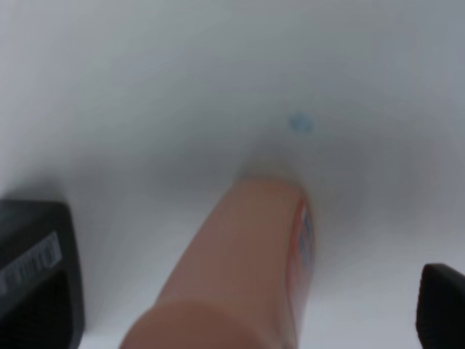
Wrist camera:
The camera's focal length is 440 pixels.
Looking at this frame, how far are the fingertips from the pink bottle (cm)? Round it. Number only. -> 3
